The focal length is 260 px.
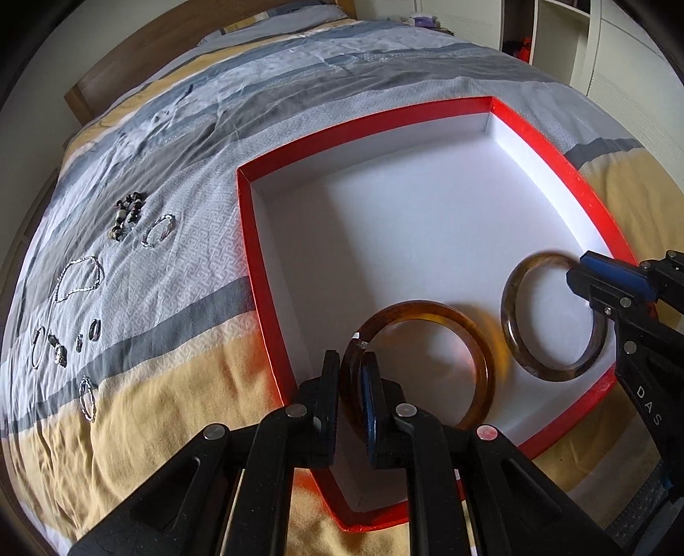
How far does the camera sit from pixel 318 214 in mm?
166

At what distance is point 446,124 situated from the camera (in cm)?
16.3

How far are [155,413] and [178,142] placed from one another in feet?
1.209

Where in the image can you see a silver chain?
(79, 278)

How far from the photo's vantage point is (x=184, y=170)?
0.233 meters

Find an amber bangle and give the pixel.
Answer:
(478, 364)

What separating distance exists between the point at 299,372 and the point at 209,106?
505mm

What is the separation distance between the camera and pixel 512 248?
138 millimetres

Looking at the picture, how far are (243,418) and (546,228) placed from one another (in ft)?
0.720

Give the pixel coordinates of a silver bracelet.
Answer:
(157, 231)

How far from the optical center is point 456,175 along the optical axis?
16.5cm

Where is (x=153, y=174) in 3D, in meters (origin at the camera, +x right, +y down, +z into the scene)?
(-0.257, -0.155, 0.252)

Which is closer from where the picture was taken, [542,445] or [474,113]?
[542,445]

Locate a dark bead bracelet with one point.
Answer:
[128, 213]

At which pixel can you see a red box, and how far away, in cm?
(535, 136), 12.8 cm

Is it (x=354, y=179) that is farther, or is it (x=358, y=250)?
(x=354, y=179)

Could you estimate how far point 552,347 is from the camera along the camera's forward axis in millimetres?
112

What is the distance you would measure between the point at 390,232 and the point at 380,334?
0.062 meters

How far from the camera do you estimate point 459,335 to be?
121 mm

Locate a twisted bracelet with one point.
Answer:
(87,397)

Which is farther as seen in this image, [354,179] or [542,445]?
[354,179]

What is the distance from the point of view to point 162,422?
0.116 meters

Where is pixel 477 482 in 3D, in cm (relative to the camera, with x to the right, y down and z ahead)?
(3.3, 4.8, 4.7)
